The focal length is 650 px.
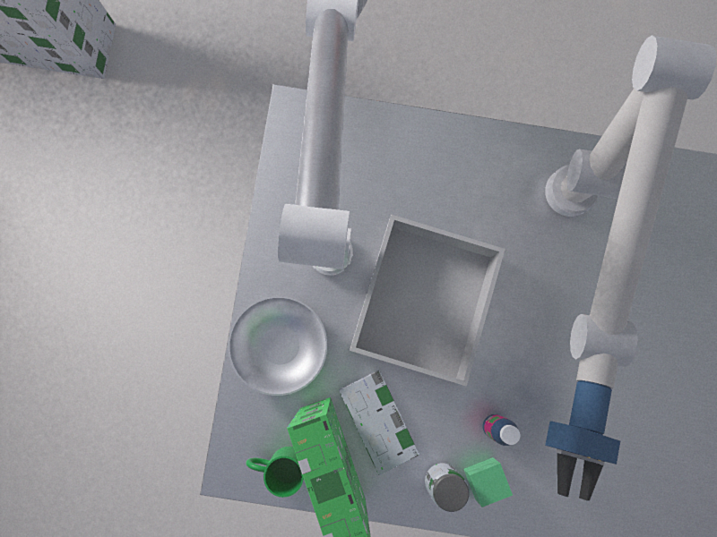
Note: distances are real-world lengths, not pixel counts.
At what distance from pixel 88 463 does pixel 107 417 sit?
137 millimetres

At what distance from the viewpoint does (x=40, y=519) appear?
6.016 ft

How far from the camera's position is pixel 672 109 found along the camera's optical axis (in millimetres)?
860

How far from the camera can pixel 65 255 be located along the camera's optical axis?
1.923 m

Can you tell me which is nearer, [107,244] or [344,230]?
[344,230]

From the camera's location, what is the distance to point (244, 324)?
1.159m

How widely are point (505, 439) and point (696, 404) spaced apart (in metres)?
0.400

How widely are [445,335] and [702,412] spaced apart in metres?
0.488

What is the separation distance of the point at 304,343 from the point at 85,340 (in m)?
1.005

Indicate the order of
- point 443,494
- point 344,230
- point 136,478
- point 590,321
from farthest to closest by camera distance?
point 136,478 → point 443,494 → point 590,321 → point 344,230

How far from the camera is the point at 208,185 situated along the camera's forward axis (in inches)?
77.06

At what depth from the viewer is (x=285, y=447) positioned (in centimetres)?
115.6

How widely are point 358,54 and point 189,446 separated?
4.212 ft

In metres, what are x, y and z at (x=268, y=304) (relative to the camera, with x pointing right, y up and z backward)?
(-0.161, -0.065, -1.161)

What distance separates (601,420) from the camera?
968 millimetres

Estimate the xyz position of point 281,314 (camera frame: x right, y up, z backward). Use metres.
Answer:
(-0.139, -0.084, -1.177)

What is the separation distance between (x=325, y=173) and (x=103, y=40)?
1.536m

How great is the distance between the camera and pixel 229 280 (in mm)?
1925

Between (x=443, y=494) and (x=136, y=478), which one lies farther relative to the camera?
(x=136, y=478)

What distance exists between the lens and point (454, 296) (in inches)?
47.06

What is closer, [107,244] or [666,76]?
[666,76]

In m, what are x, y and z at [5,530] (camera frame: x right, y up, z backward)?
(-0.994, -0.739, -1.828)

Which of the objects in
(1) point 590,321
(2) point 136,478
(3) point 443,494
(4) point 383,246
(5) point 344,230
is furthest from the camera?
(2) point 136,478
